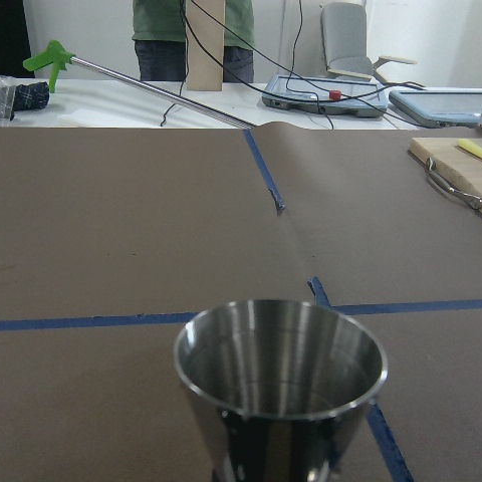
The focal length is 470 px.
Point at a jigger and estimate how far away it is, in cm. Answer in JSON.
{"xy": [280, 386], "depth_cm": 22.2}
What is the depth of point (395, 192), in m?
0.523
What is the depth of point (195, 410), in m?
0.185
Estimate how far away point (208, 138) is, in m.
0.637
